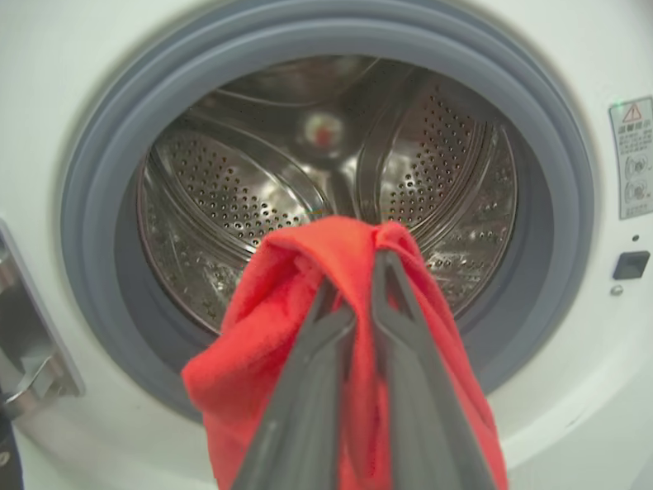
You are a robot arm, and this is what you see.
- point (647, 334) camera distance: 0.293 m.
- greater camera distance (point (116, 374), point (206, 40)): Point (116, 374).
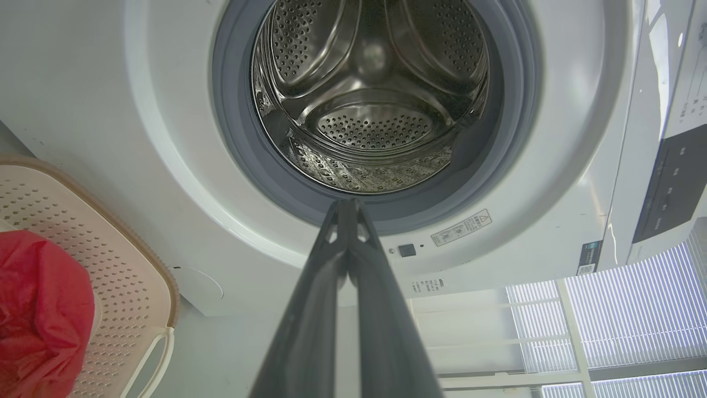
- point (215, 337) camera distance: 0.617 m.
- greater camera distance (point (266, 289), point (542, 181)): Point (266, 289).
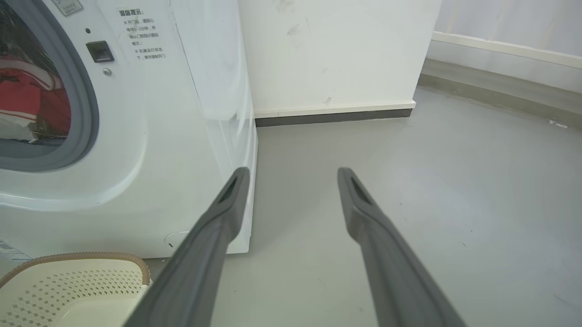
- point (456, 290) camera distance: 0.480 m.
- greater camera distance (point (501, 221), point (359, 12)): Point (359, 12).
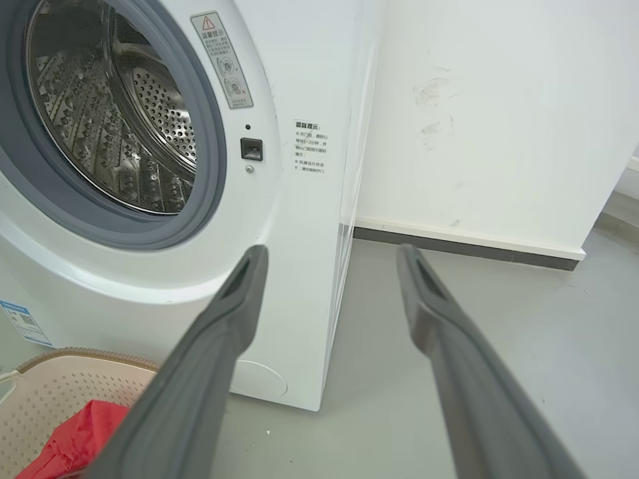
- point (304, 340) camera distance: 0.470 m.
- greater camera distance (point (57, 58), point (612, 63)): Point (612, 63).
